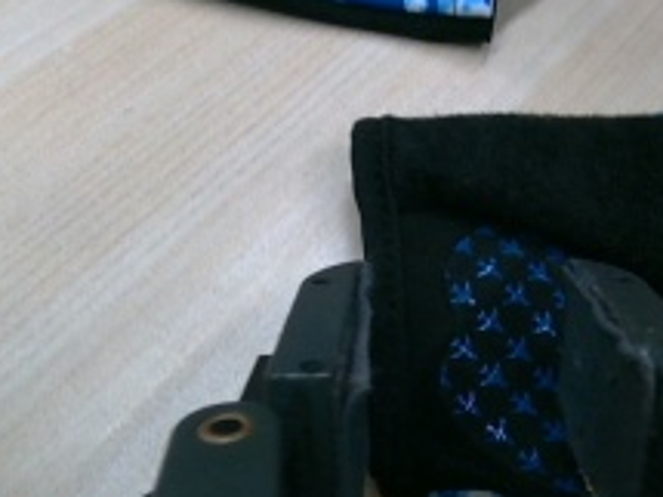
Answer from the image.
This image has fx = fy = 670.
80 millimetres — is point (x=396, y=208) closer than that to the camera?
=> No.
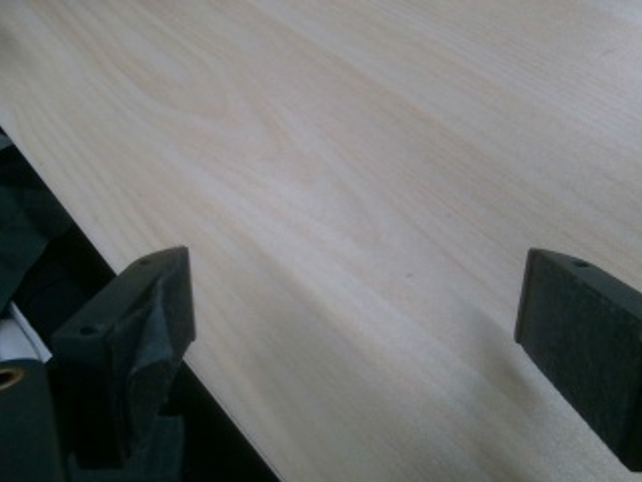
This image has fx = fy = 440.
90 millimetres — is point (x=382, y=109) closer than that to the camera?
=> No.
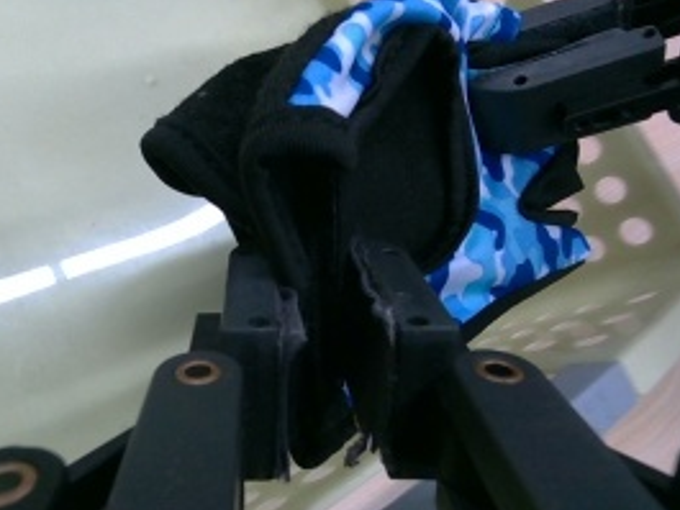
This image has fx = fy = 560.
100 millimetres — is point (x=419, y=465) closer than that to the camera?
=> Yes.
